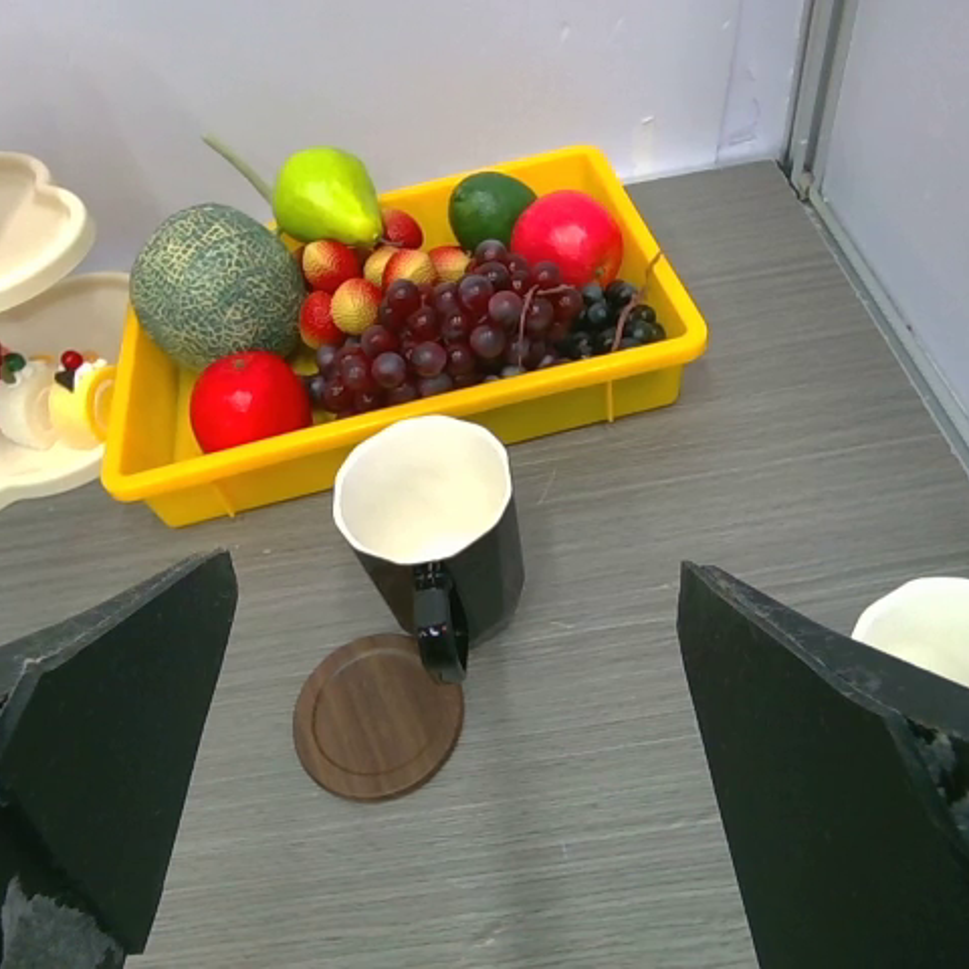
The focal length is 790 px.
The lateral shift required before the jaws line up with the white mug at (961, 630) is 18.8 cm to the right.
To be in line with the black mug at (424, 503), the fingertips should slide 1.7 cm to the left.
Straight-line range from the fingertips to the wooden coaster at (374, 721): 27.9 cm.
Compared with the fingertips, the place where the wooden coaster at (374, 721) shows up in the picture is lower.
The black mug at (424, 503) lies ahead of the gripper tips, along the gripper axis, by 15.2 cm.
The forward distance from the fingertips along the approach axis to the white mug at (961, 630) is 6.4 cm.
